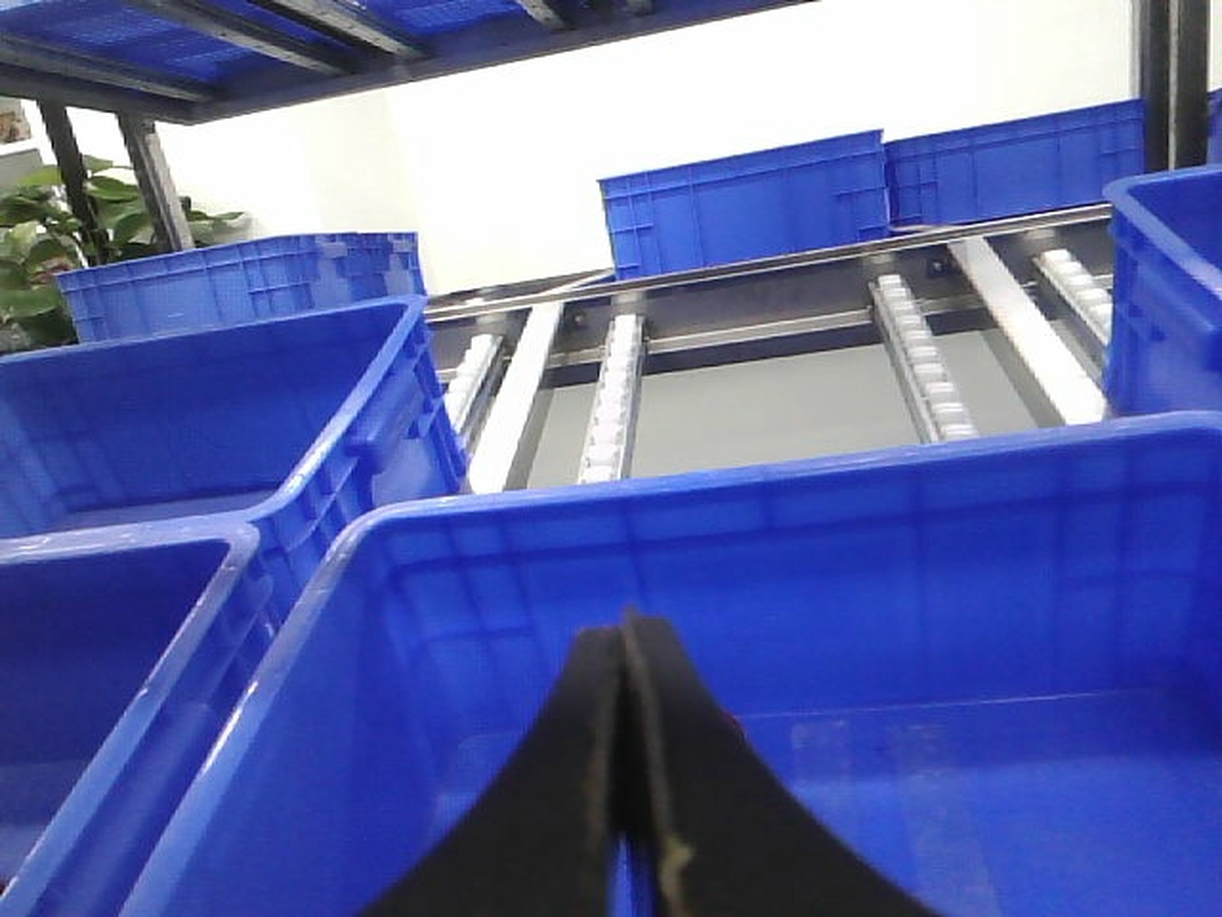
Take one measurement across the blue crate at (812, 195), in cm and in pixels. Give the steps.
Physical span ~ 38.8 cm
Edges: (609, 229), (884, 183)
Span in the image = sqrt((884 - 609)**2 + (229 - 183)**2) = 279 px
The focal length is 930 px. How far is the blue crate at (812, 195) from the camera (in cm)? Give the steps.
Distance = focal length * physical span / span in the image = 930 * 38.8 / 279 = 129.3 cm
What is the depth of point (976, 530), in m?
0.44
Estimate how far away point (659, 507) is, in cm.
44.8
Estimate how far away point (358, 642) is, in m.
0.45
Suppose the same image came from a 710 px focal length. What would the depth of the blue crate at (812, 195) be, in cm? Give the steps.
Distance = focal length * physical span / span in the image = 710 * 38.8 / 279 = 98.7 cm
